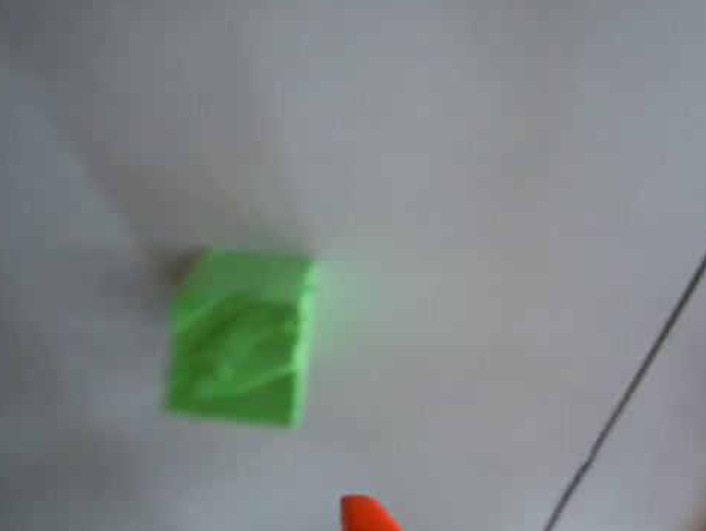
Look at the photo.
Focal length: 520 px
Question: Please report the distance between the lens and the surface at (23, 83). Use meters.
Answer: 0.140 meters

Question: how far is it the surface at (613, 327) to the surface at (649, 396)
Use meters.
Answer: 0.023 meters

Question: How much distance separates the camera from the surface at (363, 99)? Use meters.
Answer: 0.140 meters

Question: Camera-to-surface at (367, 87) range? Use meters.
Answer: 0.139 meters

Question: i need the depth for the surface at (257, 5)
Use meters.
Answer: 0.135 meters

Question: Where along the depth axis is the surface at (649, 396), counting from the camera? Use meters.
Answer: 0.151 meters

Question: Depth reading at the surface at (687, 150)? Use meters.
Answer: 0.130 meters

